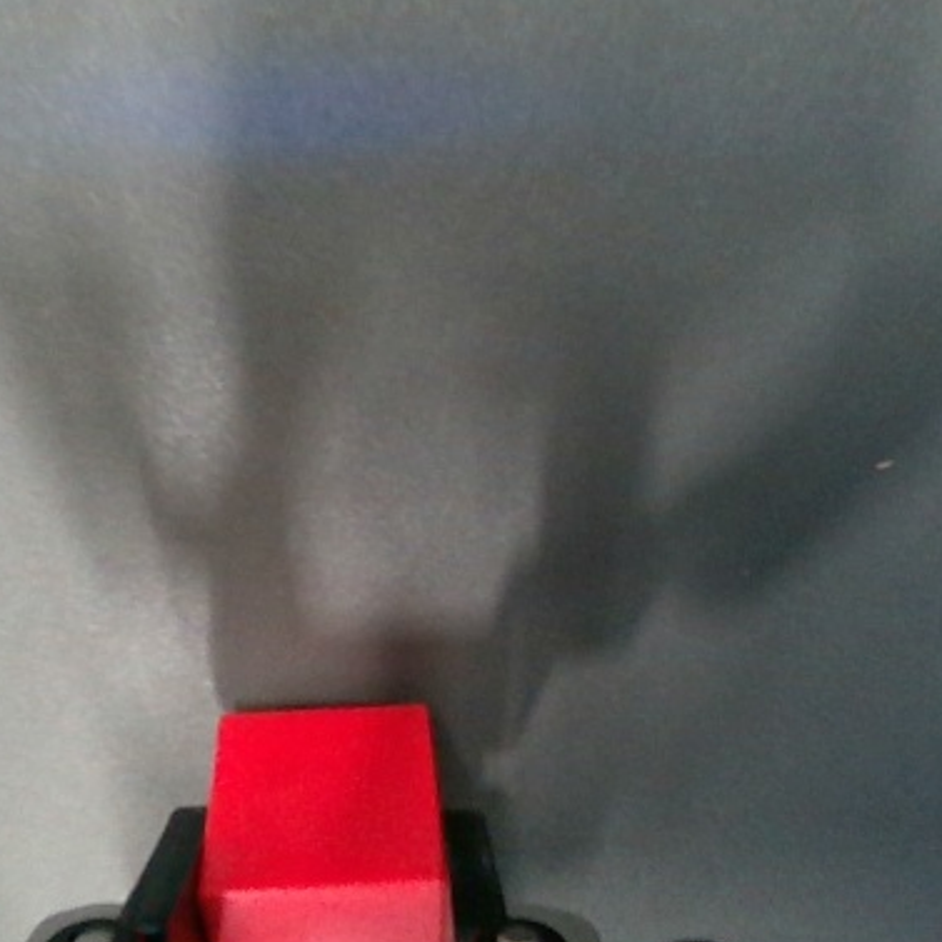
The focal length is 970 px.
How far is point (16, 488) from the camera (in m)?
0.14
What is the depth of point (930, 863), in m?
0.18
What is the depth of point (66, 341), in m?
0.12
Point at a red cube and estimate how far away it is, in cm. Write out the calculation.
Position in the image: (323, 885)
Edge pixels: (204, 869), (443, 857)
Span in the image = sqrt((443 - 204)**2 + (869 - 857)**2) = 239 px
Actual span ~ 3.3 cm
Depth = focal length * actual span / span in the image = 970 * 3.3 / 239 = 13.4 cm
